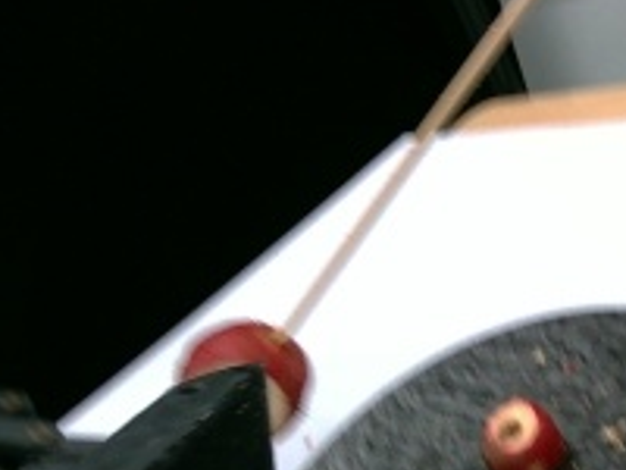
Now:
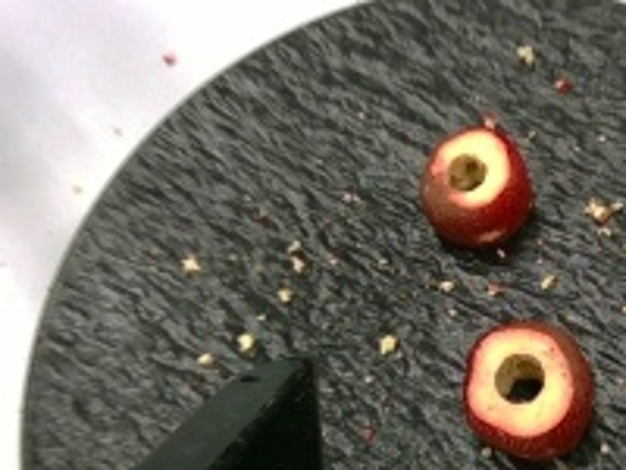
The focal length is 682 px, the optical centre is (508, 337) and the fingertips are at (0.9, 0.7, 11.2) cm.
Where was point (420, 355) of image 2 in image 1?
out of view
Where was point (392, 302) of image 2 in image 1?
out of view
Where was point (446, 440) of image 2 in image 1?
out of view
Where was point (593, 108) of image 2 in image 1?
[592, 375]
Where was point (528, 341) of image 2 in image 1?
out of view
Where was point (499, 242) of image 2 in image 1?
out of view
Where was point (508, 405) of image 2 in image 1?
out of view
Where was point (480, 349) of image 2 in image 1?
out of view
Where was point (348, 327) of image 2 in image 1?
out of view
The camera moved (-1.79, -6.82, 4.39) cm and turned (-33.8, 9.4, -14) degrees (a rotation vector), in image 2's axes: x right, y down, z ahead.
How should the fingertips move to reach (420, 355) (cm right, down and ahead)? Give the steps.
In image 1: out of view, so can't triangulate
Depth ≈ 17.4 cm
Right of the camera = (x − centre x) × depth ÷ focal length = (420 − 508) × 17.4 ÷ 682 = -2.2 cm
Down from the camera = (y − centre y) × depth ÷ focal length = (355 − 337) × 17.4 ÷ 682 = 0.5 cm
Offset = (right, down, depth) − fingertips = (-2.2, 0.5, 17.4) − (0.9, 0.7, 11.2) = (-3.1, -0.2, 6.2) cm
Between the fingers? no
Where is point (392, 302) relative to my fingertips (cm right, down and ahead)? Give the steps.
In image 1: out of view, so can't triangulate
Depth ≈ 18.1 cm
Right of the camera = (x − centre x) × depth ÷ focal length = (392 − 508) × 18.1 ÷ 682 = -3.1 cm
Down from the camera = (y − centre y) × depth ÷ focal length = (302 − 337) × 18.1 ÷ 682 = -0.9 cm
Offset = (right, down, depth) − fingertips = (-3.1, -0.9, 18.1) − (0.9, 0.7, 11.2) = (-4.0, -1.6, 6.9) cm
Between the fingers? no
